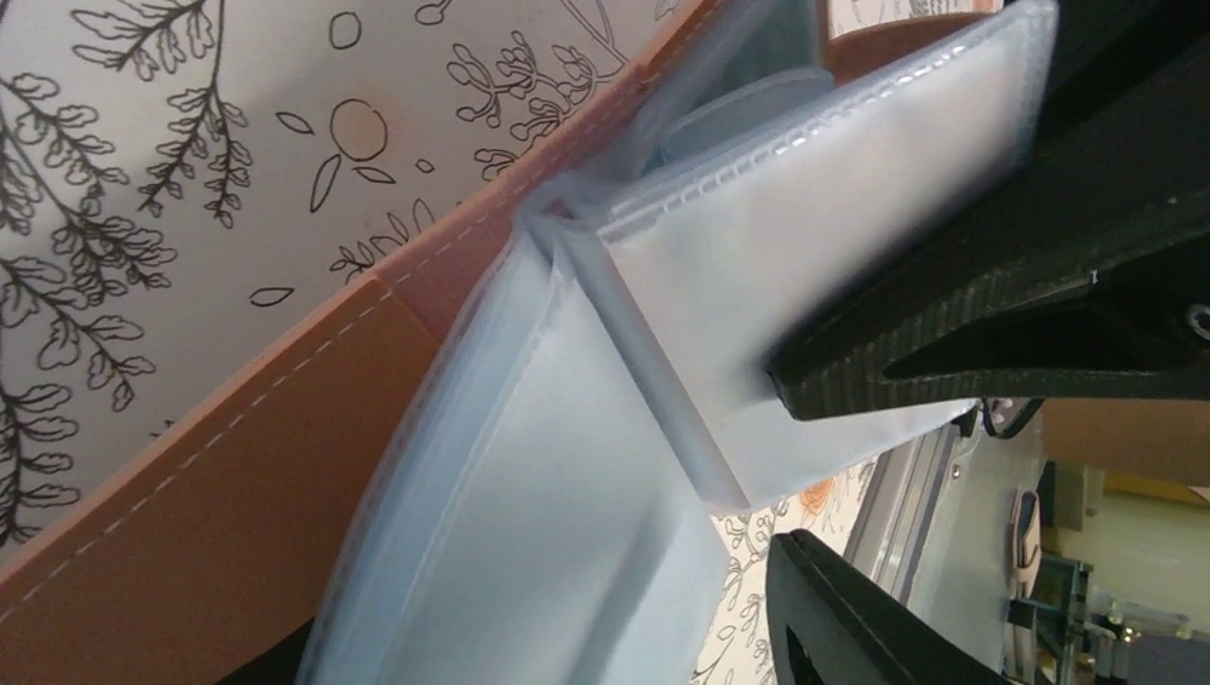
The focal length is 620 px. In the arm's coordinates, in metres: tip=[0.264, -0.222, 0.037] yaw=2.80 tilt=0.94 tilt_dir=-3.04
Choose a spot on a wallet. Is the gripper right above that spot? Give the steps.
Wallet: pixel (174, 577)
Going straight down, the gripper lands at: (603, 558)
Gap right in the image: about -0.052 m
Gap up in the image: about 0.009 m (measured parallel to the ground, though from here the point appears below the landing spot)
Image right, in the arm's axes = (cos(yaw), sin(yaw)) = (cos(2.80), sin(2.80)) = (-0.942, 0.335)
Image up, in the arm's axes = (-sin(yaw), cos(yaw)) = (-0.335, -0.942)
Move = gap right * image right + gap up * image up = -0.052 * (-0.942, 0.335) + 0.009 * (-0.335, -0.942) = (0.046, -0.026) m
Goal = tip + move = (0.264, -0.222) + (0.046, -0.026) = (0.310, -0.248) m
Length of the move = sqrt(0.046^2 + (-0.026)^2) = 0.053 m
Lined up (within 0.02 m)? 0.053 >= 0.02, so no
